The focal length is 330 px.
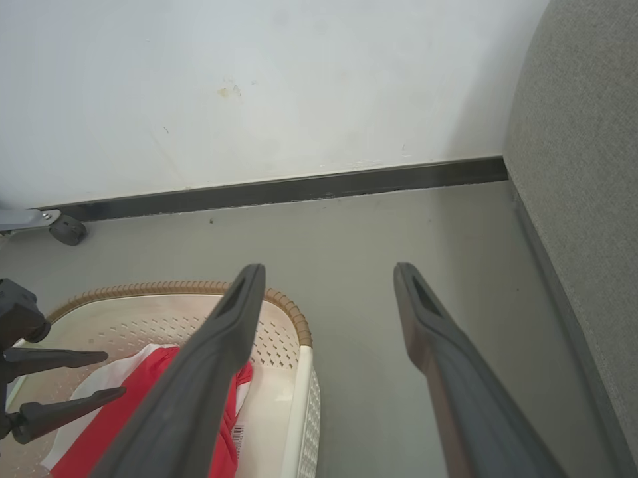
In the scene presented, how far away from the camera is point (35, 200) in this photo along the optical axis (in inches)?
27.45

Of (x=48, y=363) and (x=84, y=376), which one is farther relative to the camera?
(x=84, y=376)

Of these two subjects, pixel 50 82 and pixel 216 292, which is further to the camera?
pixel 50 82

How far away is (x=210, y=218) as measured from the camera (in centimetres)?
62.6

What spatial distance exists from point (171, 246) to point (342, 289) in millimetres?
335

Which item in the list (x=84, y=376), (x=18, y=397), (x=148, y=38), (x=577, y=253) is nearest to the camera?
(x=577, y=253)

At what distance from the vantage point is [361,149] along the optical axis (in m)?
0.512

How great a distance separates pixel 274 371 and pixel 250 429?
0.065m

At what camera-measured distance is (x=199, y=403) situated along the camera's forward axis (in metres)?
0.063

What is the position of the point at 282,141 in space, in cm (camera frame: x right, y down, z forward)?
(-5.6, -15.1, 52.1)

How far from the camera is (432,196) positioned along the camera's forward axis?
1.716ft

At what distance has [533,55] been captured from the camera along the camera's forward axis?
316mm

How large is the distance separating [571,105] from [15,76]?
0.702 meters

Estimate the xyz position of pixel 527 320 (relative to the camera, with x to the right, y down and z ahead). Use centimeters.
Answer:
(23.9, 9.3, 35.1)

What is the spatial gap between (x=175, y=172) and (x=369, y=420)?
0.510 metres

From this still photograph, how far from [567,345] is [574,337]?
2.94 inches

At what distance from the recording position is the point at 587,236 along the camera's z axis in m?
0.226

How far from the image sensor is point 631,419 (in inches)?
6.93

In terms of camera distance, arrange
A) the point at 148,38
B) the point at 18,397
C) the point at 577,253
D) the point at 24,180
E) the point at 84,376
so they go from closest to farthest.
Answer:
the point at 577,253, the point at 18,397, the point at 84,376, the point at 148,38, the point at 24,180

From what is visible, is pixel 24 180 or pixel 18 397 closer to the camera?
pixel 18 397

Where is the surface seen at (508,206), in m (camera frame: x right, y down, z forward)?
(0.278, -0.048, 0.466)

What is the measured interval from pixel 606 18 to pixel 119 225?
768 mm

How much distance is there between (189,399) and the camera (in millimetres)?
63
